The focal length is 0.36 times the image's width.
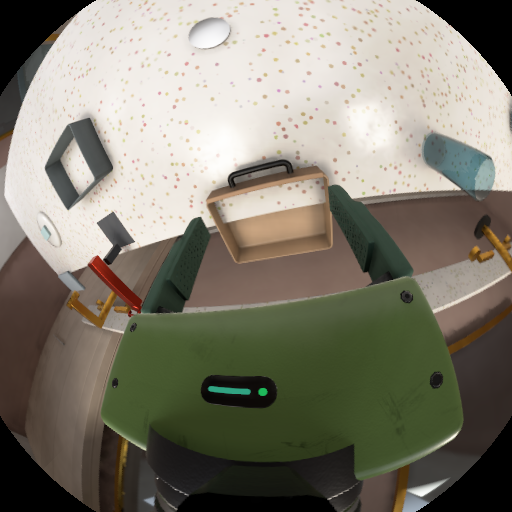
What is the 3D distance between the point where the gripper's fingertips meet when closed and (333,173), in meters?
0.19

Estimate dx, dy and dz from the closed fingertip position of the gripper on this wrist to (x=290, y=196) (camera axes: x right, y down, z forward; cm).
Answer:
(5.2, -6.6, 15.3)

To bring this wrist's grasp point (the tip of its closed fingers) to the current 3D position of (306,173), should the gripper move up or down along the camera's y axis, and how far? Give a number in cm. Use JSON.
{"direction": "up", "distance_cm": 8.1}

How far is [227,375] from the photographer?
0.04 metres

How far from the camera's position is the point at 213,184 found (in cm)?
28.8

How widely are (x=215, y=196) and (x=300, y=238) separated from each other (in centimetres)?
19.8

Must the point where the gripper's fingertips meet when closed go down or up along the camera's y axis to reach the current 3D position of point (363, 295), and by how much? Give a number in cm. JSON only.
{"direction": "down", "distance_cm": 4.6}

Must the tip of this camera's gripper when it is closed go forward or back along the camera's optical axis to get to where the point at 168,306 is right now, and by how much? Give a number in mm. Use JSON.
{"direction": "back", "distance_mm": 49}

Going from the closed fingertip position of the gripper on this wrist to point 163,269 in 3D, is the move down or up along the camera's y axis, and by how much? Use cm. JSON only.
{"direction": "down", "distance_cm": 4.4}

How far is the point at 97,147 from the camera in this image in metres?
0.21

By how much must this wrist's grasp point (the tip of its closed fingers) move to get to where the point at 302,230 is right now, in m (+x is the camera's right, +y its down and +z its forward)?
(0.089, -0.017, 0.223)

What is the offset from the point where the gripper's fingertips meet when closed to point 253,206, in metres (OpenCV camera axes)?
(-0.011, -0.052, 0.173)

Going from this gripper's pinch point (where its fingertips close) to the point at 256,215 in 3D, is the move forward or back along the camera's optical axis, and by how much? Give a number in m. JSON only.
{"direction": "forward", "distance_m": 0.186}

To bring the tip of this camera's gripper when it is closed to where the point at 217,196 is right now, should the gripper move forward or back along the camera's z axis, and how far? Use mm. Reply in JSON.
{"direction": "forward", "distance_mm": 120}

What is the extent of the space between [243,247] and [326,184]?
22.6cm

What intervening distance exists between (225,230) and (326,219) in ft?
0.65

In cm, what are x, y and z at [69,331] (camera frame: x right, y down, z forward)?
(-141.5, 57.3, 76.6)

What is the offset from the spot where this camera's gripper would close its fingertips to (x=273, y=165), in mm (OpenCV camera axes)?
(18, -92, 92)

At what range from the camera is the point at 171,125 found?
0.21 metres

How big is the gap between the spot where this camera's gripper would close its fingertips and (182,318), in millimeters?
108
